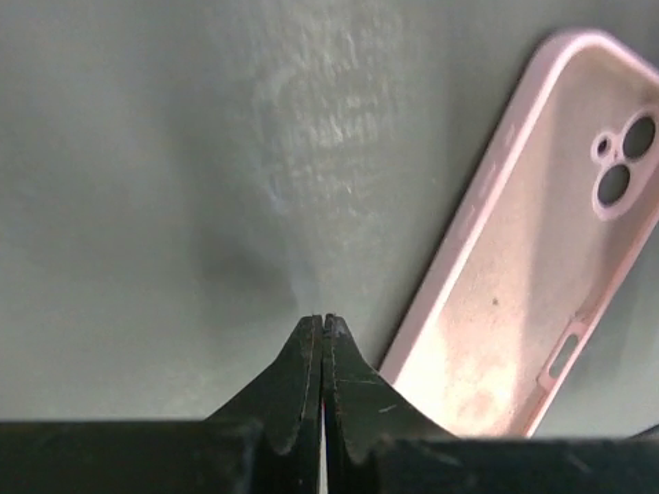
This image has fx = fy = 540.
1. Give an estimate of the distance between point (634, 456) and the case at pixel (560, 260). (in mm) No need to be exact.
177
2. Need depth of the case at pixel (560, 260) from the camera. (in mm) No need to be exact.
198
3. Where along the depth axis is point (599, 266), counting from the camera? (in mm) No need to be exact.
207
